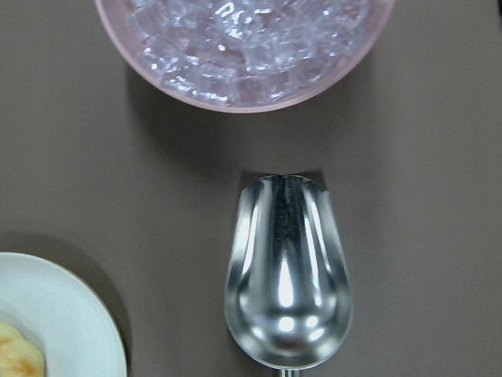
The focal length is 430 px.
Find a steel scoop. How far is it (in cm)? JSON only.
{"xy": [287, 271], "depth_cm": 34.0}
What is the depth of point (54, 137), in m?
0.381
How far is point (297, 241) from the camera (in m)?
0.344
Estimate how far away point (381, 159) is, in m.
0.362
